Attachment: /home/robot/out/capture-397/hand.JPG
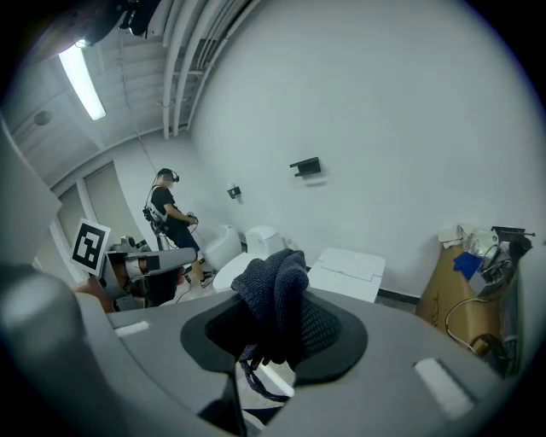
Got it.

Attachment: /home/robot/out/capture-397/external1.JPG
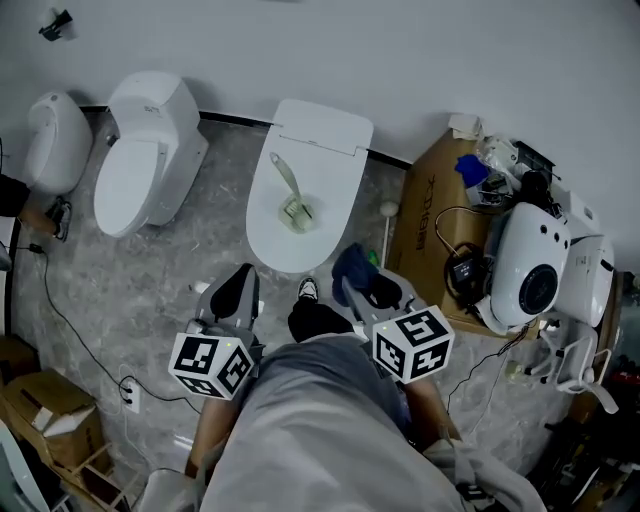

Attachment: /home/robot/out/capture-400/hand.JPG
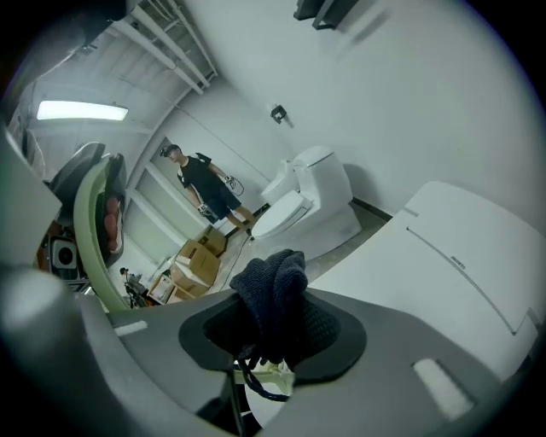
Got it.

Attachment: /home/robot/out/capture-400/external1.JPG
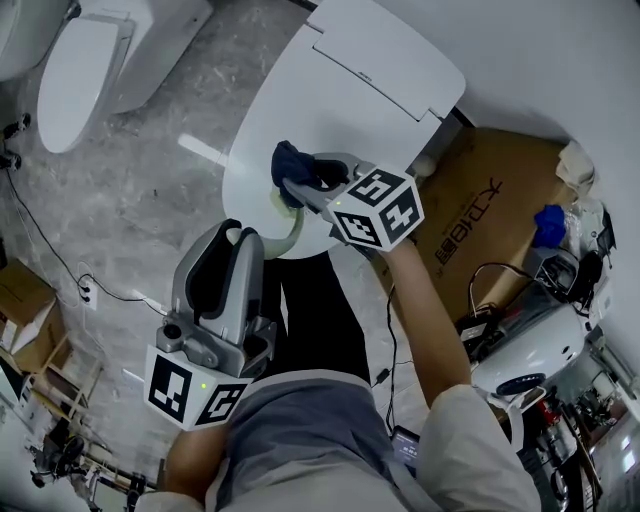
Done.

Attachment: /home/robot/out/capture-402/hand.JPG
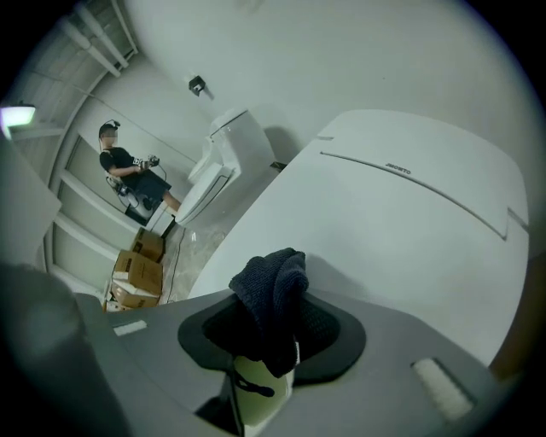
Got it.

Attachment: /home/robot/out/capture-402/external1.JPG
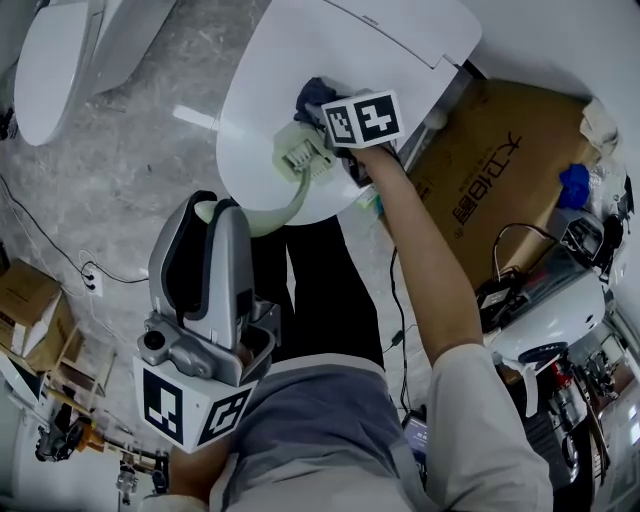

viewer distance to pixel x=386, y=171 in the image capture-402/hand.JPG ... 0.13 meters
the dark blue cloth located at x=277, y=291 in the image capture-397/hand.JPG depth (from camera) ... 0.09 meters
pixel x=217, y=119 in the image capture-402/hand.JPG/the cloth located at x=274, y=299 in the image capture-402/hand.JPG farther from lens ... Pixel x=217, y=119 in the image capture-402/hand.JPG
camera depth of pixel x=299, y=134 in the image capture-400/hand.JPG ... 1.19 meters
